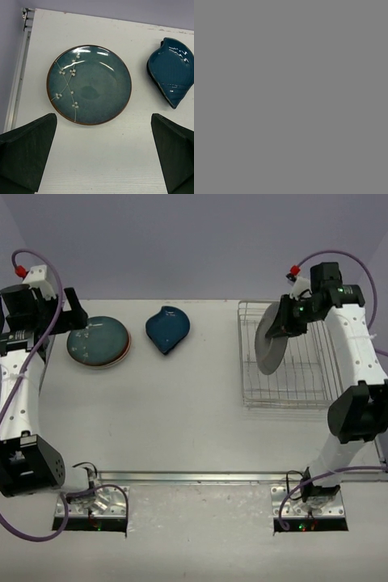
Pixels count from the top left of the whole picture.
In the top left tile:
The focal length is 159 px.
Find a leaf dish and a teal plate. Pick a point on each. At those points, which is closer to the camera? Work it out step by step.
Leaf dish: pixel (174, 71), depth ≈ 47.1 cm
Teal plate: pixel (89, 84), depth ≈ 42.3 cm
Depths: 42.3 < 47.1
Answer: teal plate
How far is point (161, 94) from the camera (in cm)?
45.0
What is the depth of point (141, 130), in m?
0.449
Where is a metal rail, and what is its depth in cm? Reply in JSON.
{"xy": [17, 77], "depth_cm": 43.2}
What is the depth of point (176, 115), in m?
0.477
